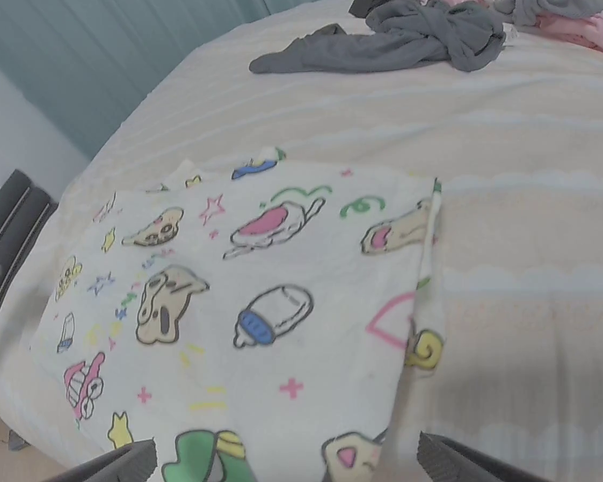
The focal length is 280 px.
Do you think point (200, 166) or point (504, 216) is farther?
point (200, 166)

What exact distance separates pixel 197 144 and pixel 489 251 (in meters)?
0.346

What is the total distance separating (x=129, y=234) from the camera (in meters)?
0.200

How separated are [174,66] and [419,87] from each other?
1.660 m

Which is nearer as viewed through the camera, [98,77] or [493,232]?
[493,232]

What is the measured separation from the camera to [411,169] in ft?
0.644

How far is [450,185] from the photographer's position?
17.4cm

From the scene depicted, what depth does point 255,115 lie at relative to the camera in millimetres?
340

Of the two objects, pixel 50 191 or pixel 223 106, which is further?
pixel 50 191

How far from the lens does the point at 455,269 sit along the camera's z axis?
0.448ft

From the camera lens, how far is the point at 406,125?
232 millimetres

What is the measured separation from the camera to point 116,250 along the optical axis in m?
0.190

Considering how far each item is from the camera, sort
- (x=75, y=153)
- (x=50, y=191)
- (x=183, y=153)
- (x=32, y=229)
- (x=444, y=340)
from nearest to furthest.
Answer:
1. (x=444, y=340)
2. (x=183, y=153)
3. (x=32, y=229)
4. (x=50, y=191)
5. (x=75, y=153)

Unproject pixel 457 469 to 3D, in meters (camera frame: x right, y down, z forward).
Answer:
(0.045, 0.059, 0.054)

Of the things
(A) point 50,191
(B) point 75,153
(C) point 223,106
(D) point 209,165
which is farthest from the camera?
(B) point 75,153

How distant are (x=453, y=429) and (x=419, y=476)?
0.025 m

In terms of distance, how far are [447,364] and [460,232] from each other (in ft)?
0.251

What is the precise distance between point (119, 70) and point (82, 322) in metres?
1.913

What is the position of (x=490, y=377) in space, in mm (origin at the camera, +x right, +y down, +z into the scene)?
(84, 55, 99)

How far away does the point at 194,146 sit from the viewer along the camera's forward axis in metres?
0.353

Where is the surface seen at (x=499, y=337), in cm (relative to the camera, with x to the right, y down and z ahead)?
(9.2, 3.9, 10.8)

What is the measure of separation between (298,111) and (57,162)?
2.215 meters

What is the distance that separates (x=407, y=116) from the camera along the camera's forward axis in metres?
0.241
